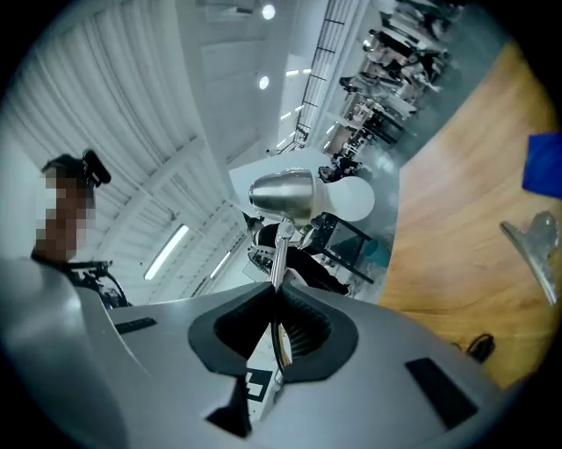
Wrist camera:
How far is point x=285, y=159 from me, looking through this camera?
4.42 metres
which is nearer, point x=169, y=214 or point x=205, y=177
Point x=169, y=214
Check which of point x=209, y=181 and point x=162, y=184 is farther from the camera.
Point x=209, y=181
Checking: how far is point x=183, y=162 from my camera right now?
1.45 metres
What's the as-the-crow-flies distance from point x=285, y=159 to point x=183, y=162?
3.62 metres
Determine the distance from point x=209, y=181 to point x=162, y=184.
1.04 metres
